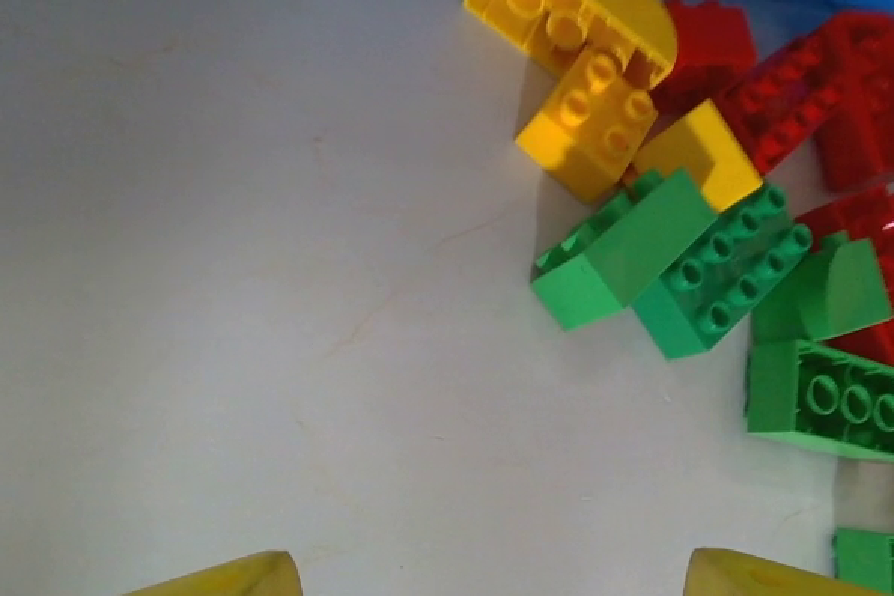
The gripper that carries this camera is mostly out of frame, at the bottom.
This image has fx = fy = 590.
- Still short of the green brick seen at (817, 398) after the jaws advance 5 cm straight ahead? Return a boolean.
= True
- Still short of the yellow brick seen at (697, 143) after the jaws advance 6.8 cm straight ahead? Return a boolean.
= True
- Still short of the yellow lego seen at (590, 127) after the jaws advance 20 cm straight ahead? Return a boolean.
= False
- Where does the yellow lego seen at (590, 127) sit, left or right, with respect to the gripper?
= right
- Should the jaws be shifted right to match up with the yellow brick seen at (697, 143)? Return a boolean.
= True
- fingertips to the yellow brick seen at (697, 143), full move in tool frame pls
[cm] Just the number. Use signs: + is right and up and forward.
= 6.4, 5.3, 12.5
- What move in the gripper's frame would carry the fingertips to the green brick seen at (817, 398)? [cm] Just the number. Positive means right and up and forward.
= 11.1, -2.6, 10.5
